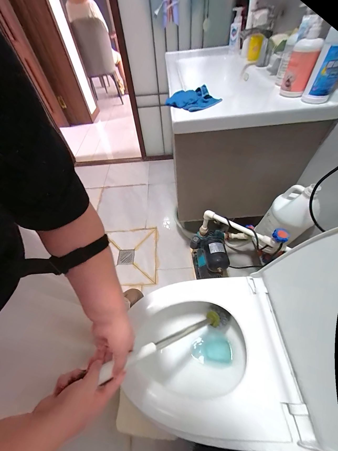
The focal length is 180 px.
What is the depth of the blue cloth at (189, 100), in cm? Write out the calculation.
Endpoints: (165, 104), (221, 99)
Physical size ≈ 18.8 cm
Apparent size = √((221 - 165)² + (104 - 99)²) = 56 px
Distance = focal length × physical size / apparent size = 180 × 18.8 / 56 = 60.4 cm
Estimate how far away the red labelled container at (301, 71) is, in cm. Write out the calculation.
Endpoints: (311, 38), (287, 97)
Physical size ≈ 19.5 cm
Apparent size = √((311 - 287)² + (97 - 38)²) = 64 px
Distance = focal length × physical size / apparent size = 180 × 19.5 / 64 = 54.8 cm
